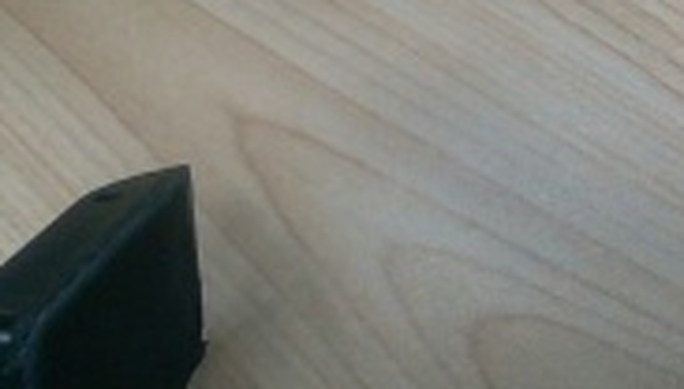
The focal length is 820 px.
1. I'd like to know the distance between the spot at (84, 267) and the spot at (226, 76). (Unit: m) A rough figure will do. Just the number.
0.06
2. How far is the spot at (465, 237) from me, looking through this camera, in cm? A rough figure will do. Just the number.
11
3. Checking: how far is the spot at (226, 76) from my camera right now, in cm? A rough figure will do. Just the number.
12
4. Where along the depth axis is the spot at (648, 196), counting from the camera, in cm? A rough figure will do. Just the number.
11
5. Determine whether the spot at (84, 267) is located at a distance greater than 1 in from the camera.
Yep.
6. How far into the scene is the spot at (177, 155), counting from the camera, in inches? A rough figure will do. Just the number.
5
